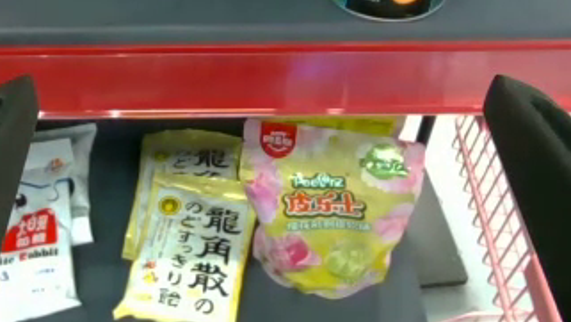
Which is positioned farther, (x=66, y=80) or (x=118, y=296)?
(x=118, y=296)

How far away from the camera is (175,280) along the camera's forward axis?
0.67 m

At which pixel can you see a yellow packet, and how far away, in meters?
[200, 232], 0.711 meters

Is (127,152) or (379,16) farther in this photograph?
(127,152)

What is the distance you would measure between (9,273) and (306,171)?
360 mm

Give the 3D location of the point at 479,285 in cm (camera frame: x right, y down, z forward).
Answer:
(33.5, 21.7, 110.0)

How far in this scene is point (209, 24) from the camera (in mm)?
301

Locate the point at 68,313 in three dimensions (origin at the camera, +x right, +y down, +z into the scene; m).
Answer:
(-0.247, 0.174, 0.652)

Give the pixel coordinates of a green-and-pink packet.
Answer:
(331, 205)

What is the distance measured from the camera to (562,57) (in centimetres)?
33.2

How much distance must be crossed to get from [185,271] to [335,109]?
414mm

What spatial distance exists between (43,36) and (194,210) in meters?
0.45

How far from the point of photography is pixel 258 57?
0.30 m

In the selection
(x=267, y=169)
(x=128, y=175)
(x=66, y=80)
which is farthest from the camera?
(x=128, y=175)

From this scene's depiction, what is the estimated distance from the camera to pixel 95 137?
811 mm

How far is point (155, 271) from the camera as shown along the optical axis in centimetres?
67.3

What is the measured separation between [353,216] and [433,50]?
33.3cm

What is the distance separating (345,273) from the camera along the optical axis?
67.8 centimetres

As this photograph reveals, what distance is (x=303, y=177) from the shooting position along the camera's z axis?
607 mm
